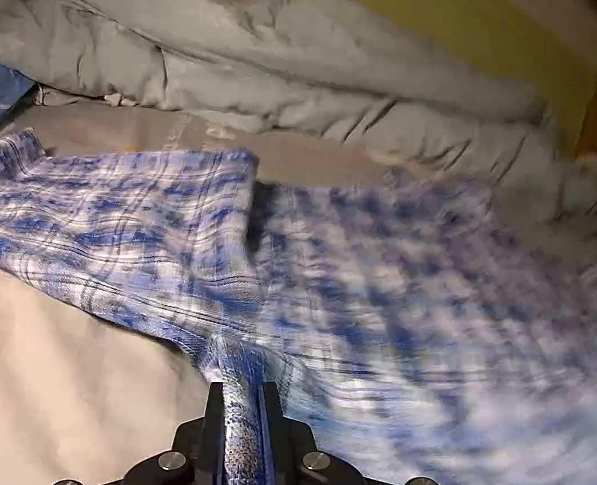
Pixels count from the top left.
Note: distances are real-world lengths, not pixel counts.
the point at x=223, y=36 / the point at x=300, y=106 distance - 16.7 cm
lens-to-point at x=511, y=400 distance - 21.2 cm
viewer distance to the point at x=223, y=36 - 47.4 cm
the point at x=229, y=315 distance to camera - 19.7 cm
depth to the point at x=300, y=106 - 53.5 cm
Euclidean distance the point at x=480, y=410 to the point at x=394, y=196 - 30.5 cm
